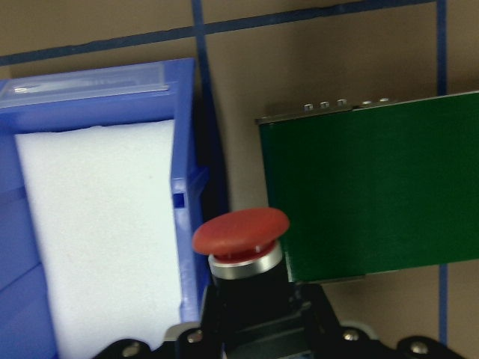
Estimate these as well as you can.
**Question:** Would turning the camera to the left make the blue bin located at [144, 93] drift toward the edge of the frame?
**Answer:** No

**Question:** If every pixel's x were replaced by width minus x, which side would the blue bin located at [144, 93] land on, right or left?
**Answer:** Right

